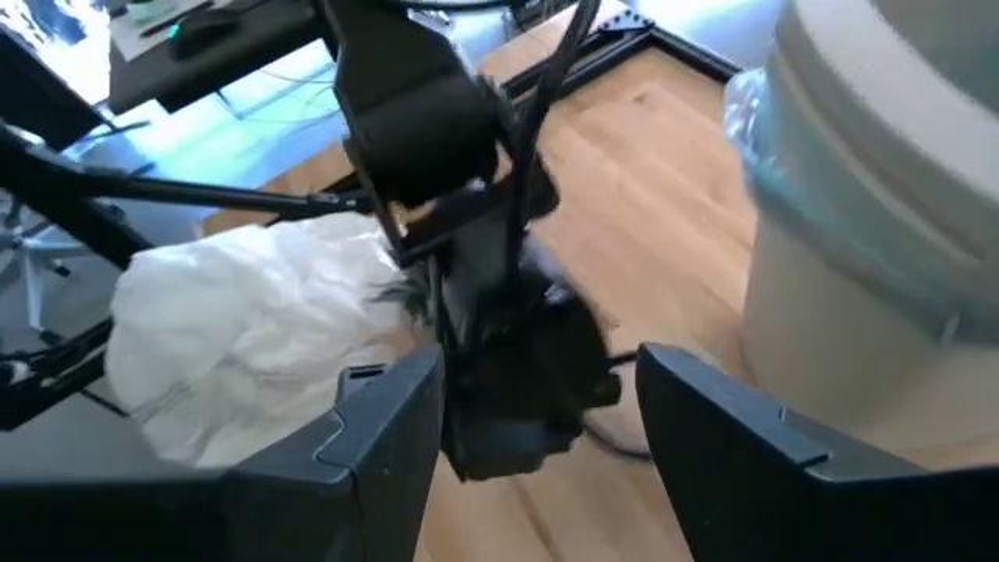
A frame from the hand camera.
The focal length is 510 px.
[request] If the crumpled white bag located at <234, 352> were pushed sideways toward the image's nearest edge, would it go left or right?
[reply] left
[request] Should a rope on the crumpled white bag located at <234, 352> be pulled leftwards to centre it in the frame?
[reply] no
